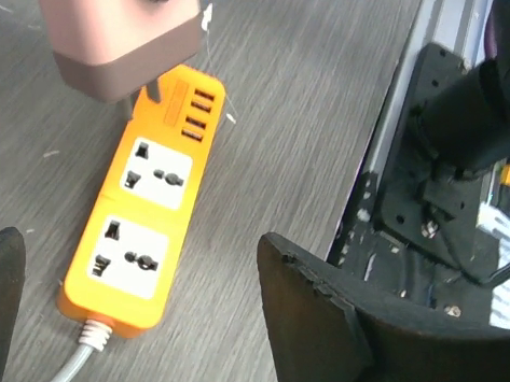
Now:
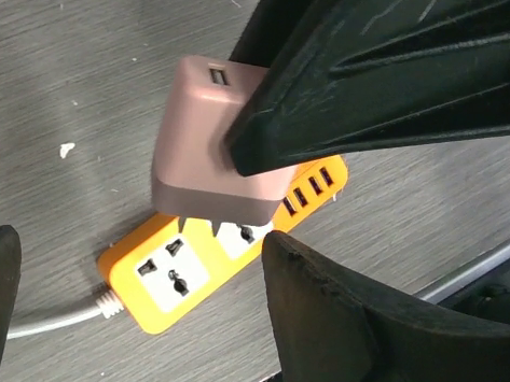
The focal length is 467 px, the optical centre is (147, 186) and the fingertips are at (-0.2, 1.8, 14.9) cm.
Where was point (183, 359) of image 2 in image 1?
[213, 347]
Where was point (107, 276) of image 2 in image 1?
[68, 300]
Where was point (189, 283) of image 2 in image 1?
[152, 255]
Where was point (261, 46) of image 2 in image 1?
out of view
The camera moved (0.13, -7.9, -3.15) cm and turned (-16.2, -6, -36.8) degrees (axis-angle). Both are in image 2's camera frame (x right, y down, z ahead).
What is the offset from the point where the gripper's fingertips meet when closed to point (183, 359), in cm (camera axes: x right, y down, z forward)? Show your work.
Match in image 1: (213, 347)
Lens distortion: small
Corrected for the turn = (213, 347) rotated by (16.2, 6, 36.8) degrees = (190, 240)
Disparity in y = 240 − 359 = -119 px
Pixels from centre = 240 − 186 = 54 px
Depth = (focal length × move down − pixels from centre × move ahead) / disparity = (467 × (-7.9) − 54 × (-3.15)) / (-119) = (-3689.3 − (-170.1)) / (-119) = -3519.2 / (-119) = 29.6 cm
Right of the camera = (x − centre x) × depth / focal length = (183 − 147) × 29.6 / 467 = 2.3 cm
Down from the camera = (y − centre y) × depth / focal length = (359 − 186) × 29.6 / 467 = 11.0 cm
From the fingertips = (right, down, depth) − fingertips = (2.3, 11.0, 29.6) − (-0.2, 1.8, 14.9) = (2.5, 9.2, 14.7) cm
Between the fingers? no
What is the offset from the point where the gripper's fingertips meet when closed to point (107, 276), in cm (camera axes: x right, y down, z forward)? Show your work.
Match in image 1: (68, 300)
Lens distortion: small
Corrected for the turn = (68, 300) rotated by (16.2, 6, 36.8) degrees = (105, 121)
Disparity in y = 121 − 276 = -155 px
Pixels from centre = 121 − 186 = -65 px
Depth = (focal length × move down − pixels from centre × move ahead) / disparity = (467 × (-7.9) − (-65) × (-3.15)) / (-155) = (-3689.3 − 204.75) / (-155) = -3894.05 / (-155) = 25.1 cm
Right of the camera = (x − centre x) × depth / focal length = (107 − 147) × 25.1 / 467 = -2.1 cm
Down from the camera = (y − centre y) × depth / focal length = (276 − 186) × 25.1 / 467 = 4.8 cm
From the fingertips = (right, down, depth) − fingertips = (-2.1, 4.8, 25.1) − (-0.2, 1.8, 14.9) = (-1.9, 3.0, 10.2) cm
Between the fingers? no
